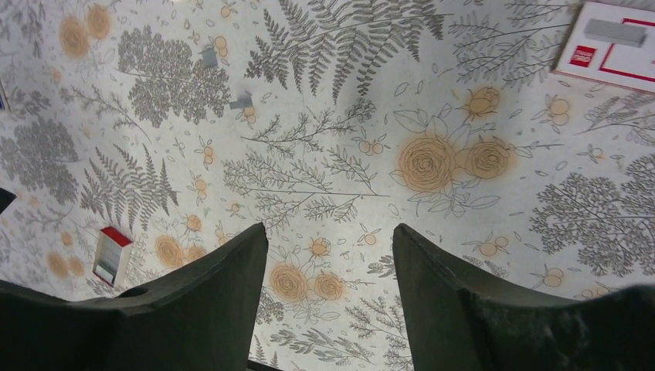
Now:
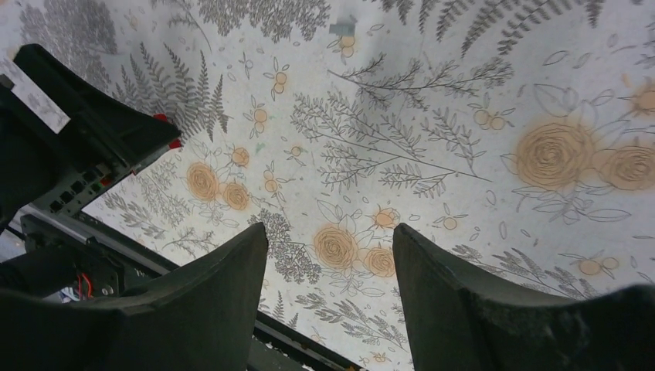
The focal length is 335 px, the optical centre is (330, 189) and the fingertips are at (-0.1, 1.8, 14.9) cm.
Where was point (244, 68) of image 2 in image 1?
[178, 149]
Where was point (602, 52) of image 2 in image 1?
[431, 77]
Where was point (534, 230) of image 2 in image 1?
[436, 228]
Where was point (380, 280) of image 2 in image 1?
[332, 303]
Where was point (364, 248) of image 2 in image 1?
[311, 278]
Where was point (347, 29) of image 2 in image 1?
[246, 102]
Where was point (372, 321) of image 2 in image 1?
[338, 342]
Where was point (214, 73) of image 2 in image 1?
[157, 159]
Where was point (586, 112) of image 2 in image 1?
[437, 124]
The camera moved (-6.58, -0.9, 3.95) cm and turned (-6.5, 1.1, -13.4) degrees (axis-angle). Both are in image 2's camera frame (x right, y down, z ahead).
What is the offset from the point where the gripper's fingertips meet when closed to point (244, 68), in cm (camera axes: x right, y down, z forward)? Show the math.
In image 1: (178, 149)
Lens distortion: small
Corrected for the turn = (178, 149) rotated by (6.5, -1.1, 13.4) degrees = (185, 73)
Shift in x = 185 − 244 = -59 px
Pixels from centre = 185 − 330 = -145 px
Depth = (focal length × move right − pixels from centre × move ahead) / shift = (335 × (-6.58) − (-145) × 3.95) / (-59) = (-2204.3 − (-572.75)) / (-59) = -1631.55 / (-59) = 27.7 cm
Right of the camera = (x − centre x) × depth / focal length = (244 − 330) × 27.7 / 335 = -7.1 cm
Down from the camera = (y − centre y) × depth / focal length = (68 − 189) × 27.7 / 335 = -10.0 cm
From the fingertips = (right, down, depth) − fingertips = (-7.1, -10.0, 27.7) − (-0.1, 1.8, 14.9) = (-7.0, -11.8, 12.8) cm
Is that point where the fingertips would close? no
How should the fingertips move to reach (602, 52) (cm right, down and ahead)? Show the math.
In image 1: (431, 77)
Lens distortion: small
Corrected for the turn = (431, 77) rotated by (6.5, -1.1, 13.4) degrees = (457, 61)
Shift in x = 457 − 602 = -145 px
Pixels from centre = 457 − 330 = 127 px
Depth = (focal length × move right − pixels from centre × move ahead) / shift = (335 × (-6.58) − 127 × 3.95) / (-145) = (-2204.3 − 501.65) / (-145) = -2705.95 / (-145) = 18.7 cm
Right of the camera ≈ 15.4 cm
Down from the camera ≈ -7.7 cm
From the fingertips = (right, down, depth) − fingertips = (15.4, -7.7, 18.7) − (-0.1, 1.8, 14.9) = (15.5, -9.5, 3.8) cm
Is that point where the fingertips would close? no
